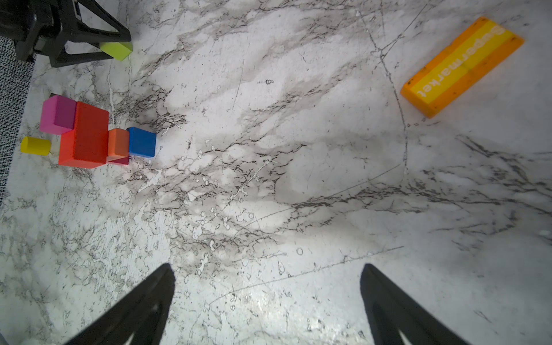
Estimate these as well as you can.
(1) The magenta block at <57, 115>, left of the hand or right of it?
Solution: Left
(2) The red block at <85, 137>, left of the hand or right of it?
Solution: Left
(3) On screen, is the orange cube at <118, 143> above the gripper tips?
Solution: Yes
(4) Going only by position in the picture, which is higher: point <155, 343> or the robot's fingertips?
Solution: The robot's fingertips
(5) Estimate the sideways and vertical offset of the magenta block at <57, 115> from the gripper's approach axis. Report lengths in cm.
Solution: Left: 20.1 cm, up: 4.4 cm
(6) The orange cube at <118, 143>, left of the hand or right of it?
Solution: Left
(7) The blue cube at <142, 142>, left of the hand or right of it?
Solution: Left
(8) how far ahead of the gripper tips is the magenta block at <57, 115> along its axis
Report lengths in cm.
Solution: 12.7 cm
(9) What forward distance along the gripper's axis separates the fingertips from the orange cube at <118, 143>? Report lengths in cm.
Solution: 14.6 cm
